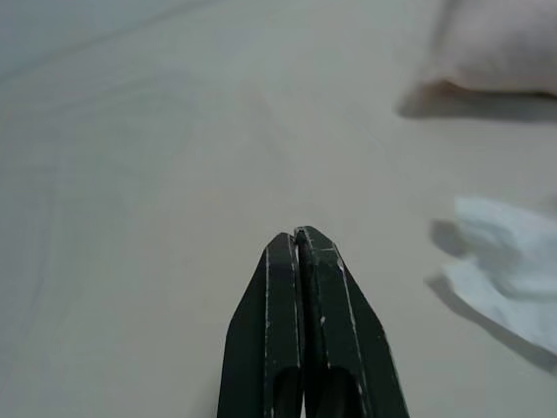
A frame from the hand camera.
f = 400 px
**At what distance from the camera does the point at [298, 249] appear (cm)?**
9 centimeters

**Ranking the point at [455, 267] and the point at [313, 112] by distance from the camera, which comes out farther?**
the point at [313, 112]

**Which has the larger distance to the camera, the point at [279, 281] or the point at [89, 244]?**
the point at [89, 244]

**Depth reading at the point at [522, 314] (cm)?**
22 centimeters

